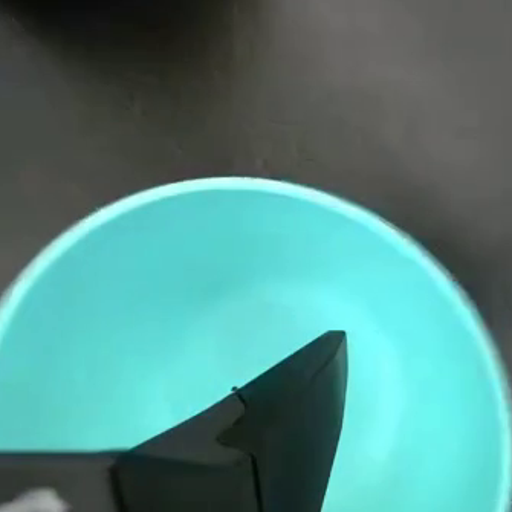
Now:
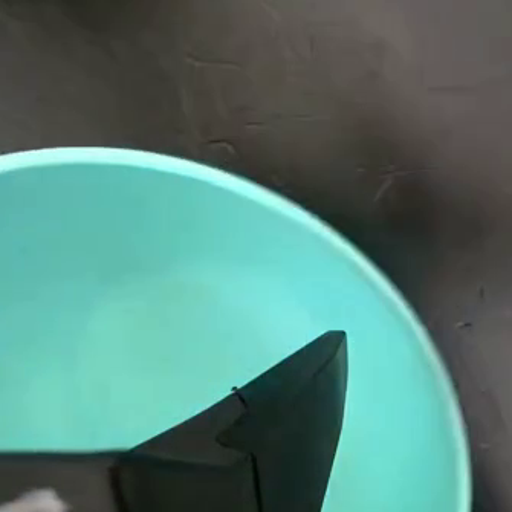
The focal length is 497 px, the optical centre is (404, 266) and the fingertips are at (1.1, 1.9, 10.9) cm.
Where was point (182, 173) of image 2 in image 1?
[283, 193]
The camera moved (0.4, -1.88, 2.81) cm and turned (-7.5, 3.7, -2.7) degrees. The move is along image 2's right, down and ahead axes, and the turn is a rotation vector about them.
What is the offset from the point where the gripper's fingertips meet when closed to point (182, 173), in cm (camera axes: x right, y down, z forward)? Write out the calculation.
In image 1: (283, 193)
Lens distortion: small
Without the rotation = (283, 193) rotated by (7.5, -3.7, 2.7) degrees = (250, 116)
Shift in x = 250 - 182 = 68 px
Pixels from centre = 250 - 404 = -154 px
Depth = (focal length * move right - pixels from centre * move ahead) / shift = (497 * 0.4 - (-154) * 2.81) / 68 = (198.8 - (-432.74)) / 68 = 631.54 / 68 = 9.3 cm
Right of the camera = (x - centre x) * depth / focal length = (182 - 404) * 9.3 / 497 = -4.2 cm
Down from the camera = (y - centre y) * depth / focal length = (173 - 266) * 9.3 / 497 = -1.7 cm
From the fingertips = (right, down, depth) - fingertips = (-4.2, -1.7, 9.3) - (1.1, 1.9, 10.9) = (-5.3, -3.6, -1.6) cm
Between the fingers? no
